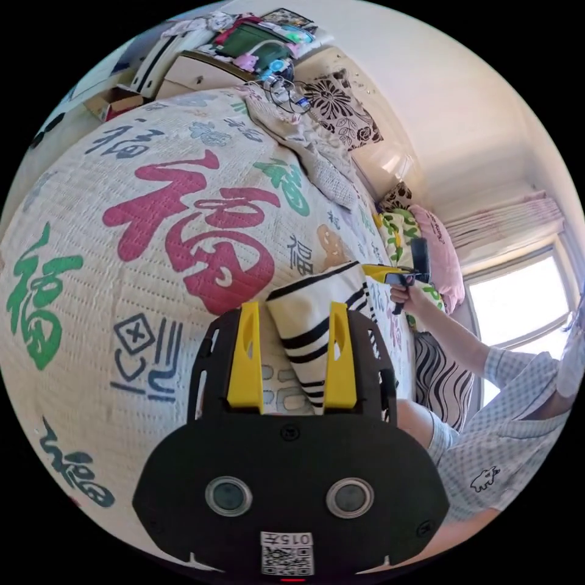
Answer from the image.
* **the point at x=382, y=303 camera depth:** 498mm
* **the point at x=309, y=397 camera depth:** 176mm
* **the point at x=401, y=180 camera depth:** 1158mm
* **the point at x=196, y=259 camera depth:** 142mm
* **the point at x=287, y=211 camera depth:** 266mm
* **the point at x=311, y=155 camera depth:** 337mm
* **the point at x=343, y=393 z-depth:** 63mm
